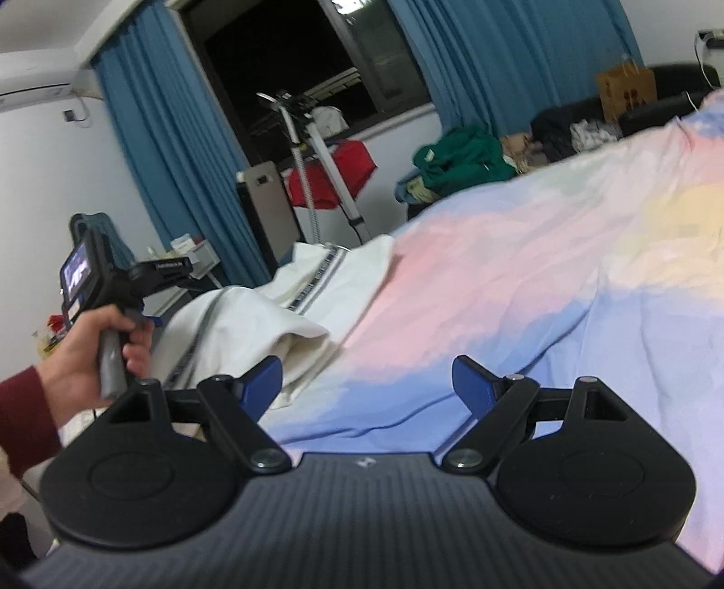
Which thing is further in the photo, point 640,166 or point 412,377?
point 640,166

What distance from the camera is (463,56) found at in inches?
54.50

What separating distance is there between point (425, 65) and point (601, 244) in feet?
4.780

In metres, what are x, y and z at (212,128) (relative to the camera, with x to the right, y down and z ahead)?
(-0.919, -0.917, 1.702)

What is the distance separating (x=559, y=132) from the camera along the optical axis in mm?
1129

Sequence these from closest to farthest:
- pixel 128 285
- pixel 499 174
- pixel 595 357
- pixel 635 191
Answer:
pixel 595 357 → pixel 128 285 → pixel 635 191 → pixel 499 174

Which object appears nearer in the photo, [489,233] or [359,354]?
[359,354]

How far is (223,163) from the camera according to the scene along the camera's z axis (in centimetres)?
177.5

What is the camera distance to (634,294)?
10.23 inches

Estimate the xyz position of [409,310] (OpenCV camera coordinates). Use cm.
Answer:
(5.6, 3.5, 44.4)

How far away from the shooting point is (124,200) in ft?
5.718

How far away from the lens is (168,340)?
0.436 meters

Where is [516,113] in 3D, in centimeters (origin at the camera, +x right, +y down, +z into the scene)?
(79.0, -90.1, 150.3)

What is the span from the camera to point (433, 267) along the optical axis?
49.8cm

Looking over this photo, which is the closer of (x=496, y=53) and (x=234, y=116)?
(x=496, y=53)

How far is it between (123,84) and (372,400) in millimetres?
2541

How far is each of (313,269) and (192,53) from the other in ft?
6.579

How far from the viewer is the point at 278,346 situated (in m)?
0.401

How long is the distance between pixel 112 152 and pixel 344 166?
1.696 m

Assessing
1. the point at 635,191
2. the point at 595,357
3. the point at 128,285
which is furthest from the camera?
the point at 635,191

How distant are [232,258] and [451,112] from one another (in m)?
1.554

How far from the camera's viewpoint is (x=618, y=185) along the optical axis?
43.7 centimetres

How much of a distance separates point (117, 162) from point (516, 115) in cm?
250.0
